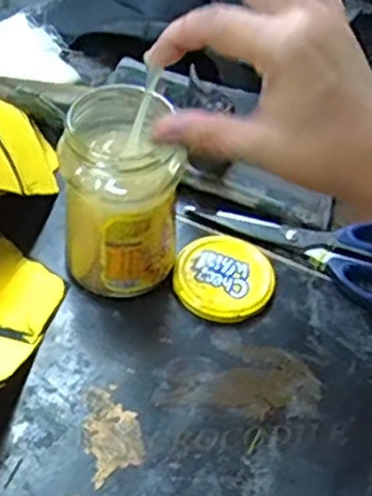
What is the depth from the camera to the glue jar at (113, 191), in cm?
46.1
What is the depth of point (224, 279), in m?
0.499
